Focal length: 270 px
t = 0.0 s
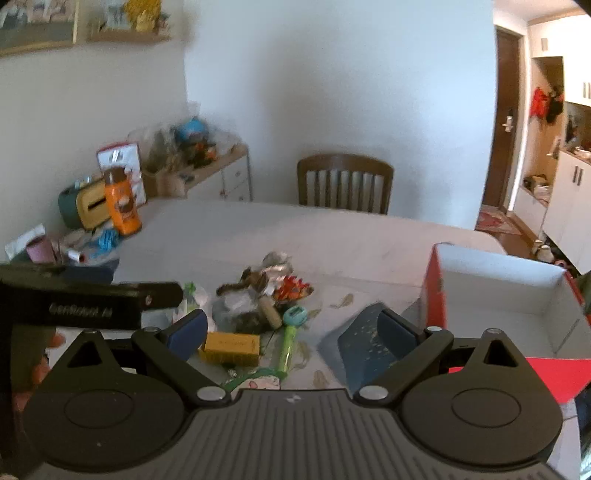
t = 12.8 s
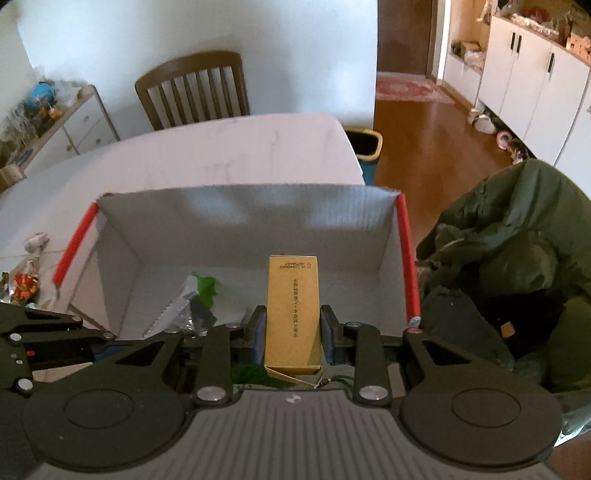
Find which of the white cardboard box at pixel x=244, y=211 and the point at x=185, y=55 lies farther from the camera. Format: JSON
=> {"estimate": "point at x=185, y=55"}
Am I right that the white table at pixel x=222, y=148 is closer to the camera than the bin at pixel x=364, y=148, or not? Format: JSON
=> {"estimate": true}
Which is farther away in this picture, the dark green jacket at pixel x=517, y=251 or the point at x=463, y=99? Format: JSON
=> {"estimate": "point at x=463, y=99"}
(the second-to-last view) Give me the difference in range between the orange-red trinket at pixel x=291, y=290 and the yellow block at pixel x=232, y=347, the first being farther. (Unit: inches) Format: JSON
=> {"estimate_in": 3.8}
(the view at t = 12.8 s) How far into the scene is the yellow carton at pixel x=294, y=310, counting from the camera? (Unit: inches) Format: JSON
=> {"estimate_in": 5.3}
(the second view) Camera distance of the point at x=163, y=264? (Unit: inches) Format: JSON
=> {"estimate_in": 11.5}
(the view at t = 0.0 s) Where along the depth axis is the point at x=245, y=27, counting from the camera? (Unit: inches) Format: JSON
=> {"estimate_in": 41.2}
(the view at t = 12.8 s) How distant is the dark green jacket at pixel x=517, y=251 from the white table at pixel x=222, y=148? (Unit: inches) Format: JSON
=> {"estimate_in": 21.3}
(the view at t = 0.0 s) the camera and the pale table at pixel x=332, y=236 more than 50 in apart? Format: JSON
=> {"estimate": false}
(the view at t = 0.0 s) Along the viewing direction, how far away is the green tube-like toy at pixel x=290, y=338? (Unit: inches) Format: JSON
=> {"estimate_in": 14.4}
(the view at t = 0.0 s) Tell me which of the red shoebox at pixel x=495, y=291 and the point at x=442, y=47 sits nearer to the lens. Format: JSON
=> {"estimate": "red shoebox at pixel x=495, y=291"}
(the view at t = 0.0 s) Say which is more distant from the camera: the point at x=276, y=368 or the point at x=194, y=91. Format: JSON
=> {"estimate": "point at x=194, y=91"}
